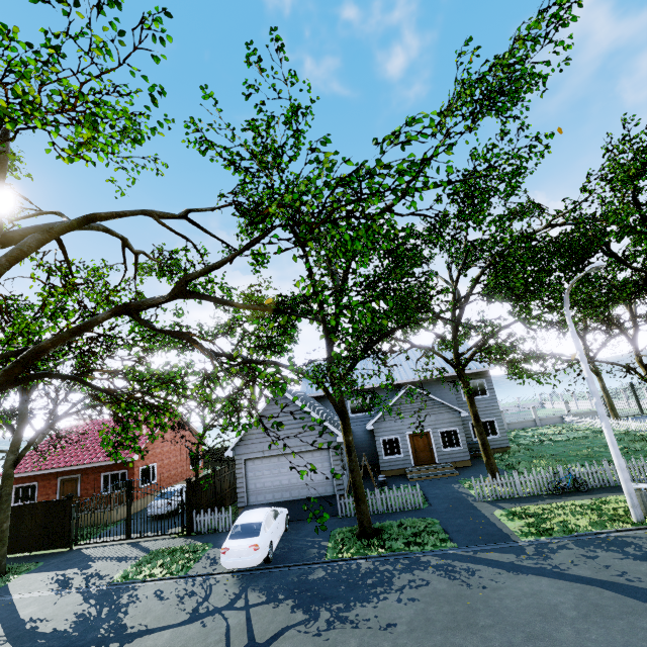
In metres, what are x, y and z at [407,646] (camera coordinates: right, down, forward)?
(1.85, 7.07, 7.09)

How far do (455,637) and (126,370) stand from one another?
9.43 m

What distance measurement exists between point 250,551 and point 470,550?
25.1 ft

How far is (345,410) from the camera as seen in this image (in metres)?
14.2

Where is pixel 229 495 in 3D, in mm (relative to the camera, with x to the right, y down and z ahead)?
(-6134, 11306, 21219)

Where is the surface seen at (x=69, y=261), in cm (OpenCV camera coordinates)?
(-659, -161, 839)

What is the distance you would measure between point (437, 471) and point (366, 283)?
14825 millimetres

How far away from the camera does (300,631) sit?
8078 millimetres

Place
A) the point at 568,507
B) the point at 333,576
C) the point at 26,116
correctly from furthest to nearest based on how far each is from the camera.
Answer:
the point at 568,507 > the point at 333,576 > the point at 26,116

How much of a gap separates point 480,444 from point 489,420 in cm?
861

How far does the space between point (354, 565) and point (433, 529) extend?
376 centimetres

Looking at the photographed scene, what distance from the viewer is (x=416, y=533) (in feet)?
41.8

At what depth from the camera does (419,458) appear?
22094mm

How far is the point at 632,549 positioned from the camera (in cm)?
956

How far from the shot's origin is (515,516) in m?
13.0

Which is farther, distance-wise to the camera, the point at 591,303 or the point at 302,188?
the point at 591,303

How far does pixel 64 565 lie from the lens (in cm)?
1472

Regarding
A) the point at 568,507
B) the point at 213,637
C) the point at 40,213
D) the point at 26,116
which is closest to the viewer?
the point at 26,116

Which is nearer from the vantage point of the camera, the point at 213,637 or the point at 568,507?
the point at 213,637

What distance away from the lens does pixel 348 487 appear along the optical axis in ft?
65.8

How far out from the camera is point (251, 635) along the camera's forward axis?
8.20 meters

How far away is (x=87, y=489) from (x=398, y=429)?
73.9ft

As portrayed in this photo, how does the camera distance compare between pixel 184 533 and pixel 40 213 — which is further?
pixel 184 533
